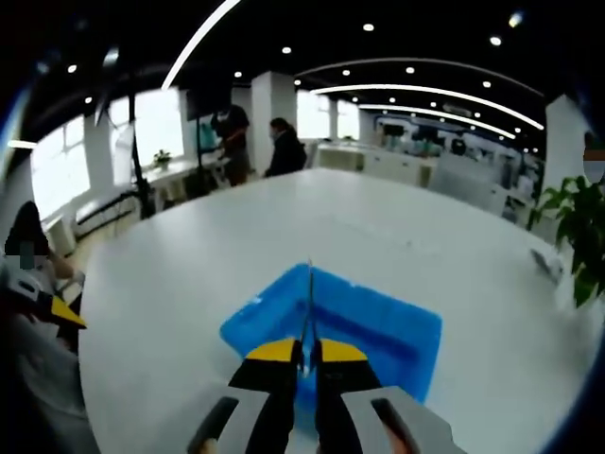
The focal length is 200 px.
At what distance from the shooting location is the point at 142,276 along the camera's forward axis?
27.4 cm

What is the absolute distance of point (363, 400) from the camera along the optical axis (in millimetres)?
48

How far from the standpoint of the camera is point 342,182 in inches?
30.79

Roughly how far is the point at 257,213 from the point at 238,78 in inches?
174.42

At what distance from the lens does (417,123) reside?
4.082m

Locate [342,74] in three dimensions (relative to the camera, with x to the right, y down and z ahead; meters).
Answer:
(0.829, -3.716, 3.241)

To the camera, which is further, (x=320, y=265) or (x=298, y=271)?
(x=320, y=265)

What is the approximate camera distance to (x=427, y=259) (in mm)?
319

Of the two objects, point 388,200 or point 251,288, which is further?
point 388,200

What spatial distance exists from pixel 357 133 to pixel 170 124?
5128 millimetres

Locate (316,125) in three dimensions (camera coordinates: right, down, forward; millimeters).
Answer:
(296, -3145, 4765)

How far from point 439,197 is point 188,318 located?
88.5cm

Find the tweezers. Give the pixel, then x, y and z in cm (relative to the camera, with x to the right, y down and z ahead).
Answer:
[309, 303], at (0.5, 7.3, 23.1)

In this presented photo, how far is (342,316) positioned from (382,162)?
8.539ft

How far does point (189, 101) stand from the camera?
128.5 centimetres

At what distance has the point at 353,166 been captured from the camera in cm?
326.5

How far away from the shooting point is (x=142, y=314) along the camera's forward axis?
8.02 inches
